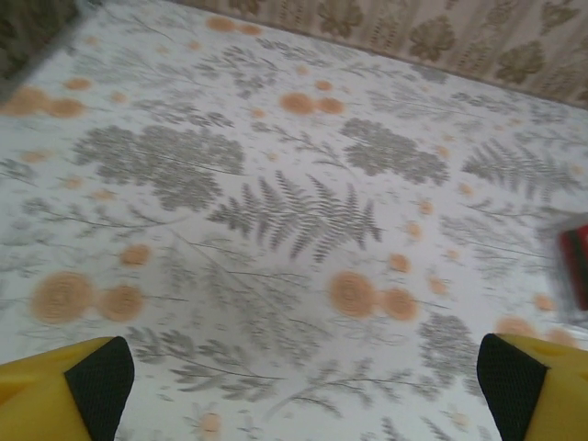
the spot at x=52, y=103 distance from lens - 0.353 metres
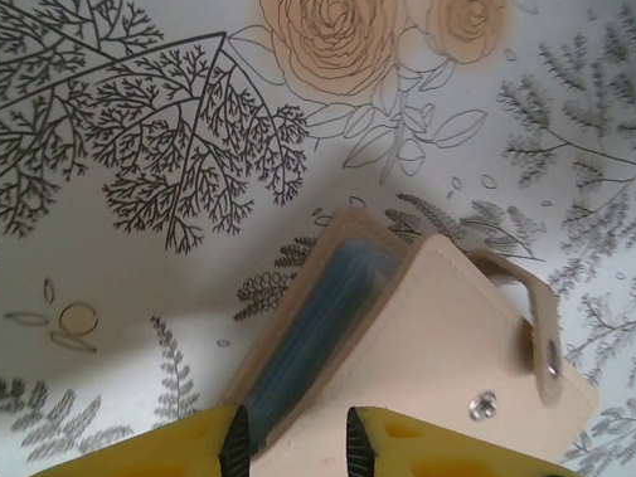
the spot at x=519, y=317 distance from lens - 0.123 metres
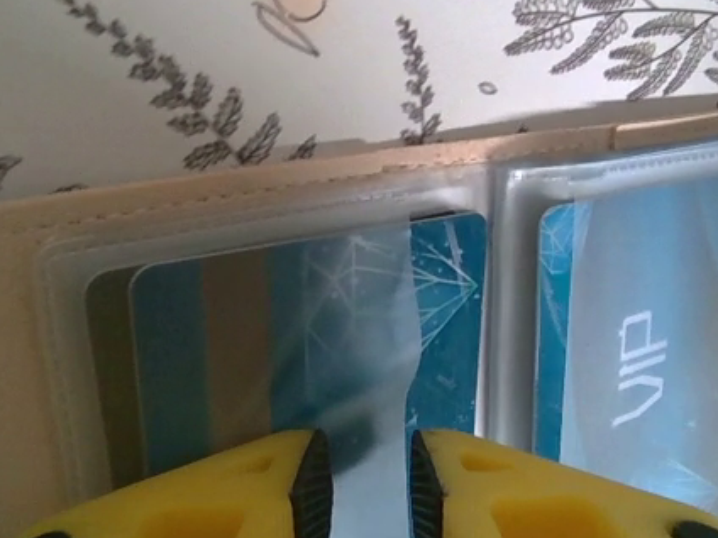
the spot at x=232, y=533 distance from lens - 0.071 metres
